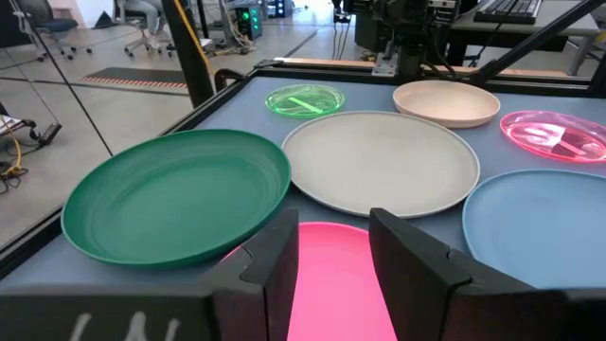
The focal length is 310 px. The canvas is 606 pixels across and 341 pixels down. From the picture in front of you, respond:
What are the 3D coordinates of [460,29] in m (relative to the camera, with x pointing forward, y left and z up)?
(0.944, -0.482, 0.446)

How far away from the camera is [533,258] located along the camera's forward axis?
28.5cm

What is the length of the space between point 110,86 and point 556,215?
4047mm

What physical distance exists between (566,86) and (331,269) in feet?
2.116

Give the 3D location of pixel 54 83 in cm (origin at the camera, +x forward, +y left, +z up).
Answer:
(350.8, 290.5, 103.7)

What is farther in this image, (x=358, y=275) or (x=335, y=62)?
(x=335, y=62)

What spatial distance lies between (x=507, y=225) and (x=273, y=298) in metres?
0.336

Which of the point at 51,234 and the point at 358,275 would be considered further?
the point at 51,234

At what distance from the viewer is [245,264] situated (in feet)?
0.216

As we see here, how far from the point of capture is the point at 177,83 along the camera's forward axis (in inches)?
131.45

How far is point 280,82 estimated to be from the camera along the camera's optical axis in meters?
0.720

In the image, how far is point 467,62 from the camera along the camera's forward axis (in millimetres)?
1029

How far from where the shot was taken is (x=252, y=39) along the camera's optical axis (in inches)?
176.40

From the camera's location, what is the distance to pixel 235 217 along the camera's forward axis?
352mm

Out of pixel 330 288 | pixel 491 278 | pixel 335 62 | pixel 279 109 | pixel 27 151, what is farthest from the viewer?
pixel 27 151

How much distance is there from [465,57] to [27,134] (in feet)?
10.435

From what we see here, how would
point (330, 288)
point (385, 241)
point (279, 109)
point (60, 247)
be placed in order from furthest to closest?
point (279, 109)
point (60, 247)
point (330, 288)
point (385, 241)

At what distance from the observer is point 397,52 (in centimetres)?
69.4

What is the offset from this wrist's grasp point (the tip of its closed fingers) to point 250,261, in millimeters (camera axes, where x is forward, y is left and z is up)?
(-43, 22, 0)

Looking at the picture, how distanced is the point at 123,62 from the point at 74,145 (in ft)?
7.555

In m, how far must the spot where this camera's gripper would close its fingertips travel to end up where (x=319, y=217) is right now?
0.238

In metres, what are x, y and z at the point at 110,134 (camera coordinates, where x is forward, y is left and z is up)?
(2.467, 1.583, 0.320)

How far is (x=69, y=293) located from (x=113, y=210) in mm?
391

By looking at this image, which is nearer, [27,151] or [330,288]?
[330,288]

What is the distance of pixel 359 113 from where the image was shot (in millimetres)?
532

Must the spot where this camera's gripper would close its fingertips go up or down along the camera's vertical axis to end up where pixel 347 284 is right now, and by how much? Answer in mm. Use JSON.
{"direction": "down", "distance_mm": 77}

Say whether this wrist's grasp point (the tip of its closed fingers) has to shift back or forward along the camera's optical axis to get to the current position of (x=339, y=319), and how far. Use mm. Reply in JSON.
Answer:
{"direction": "forward", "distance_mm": 130}
